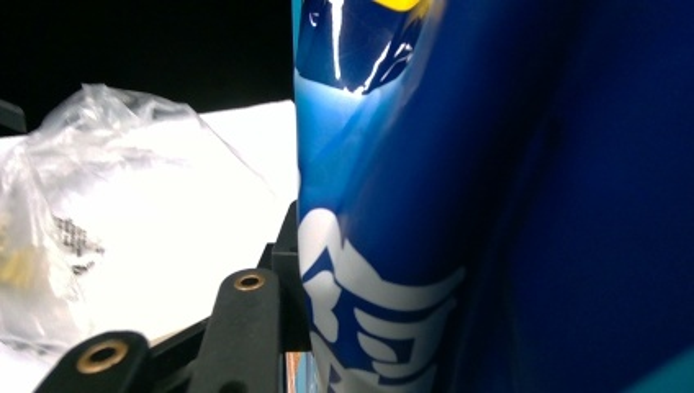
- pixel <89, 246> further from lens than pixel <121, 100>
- no
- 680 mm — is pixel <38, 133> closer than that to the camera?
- yes
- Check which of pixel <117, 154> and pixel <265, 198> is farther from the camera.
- It's pixel <117, 154>.
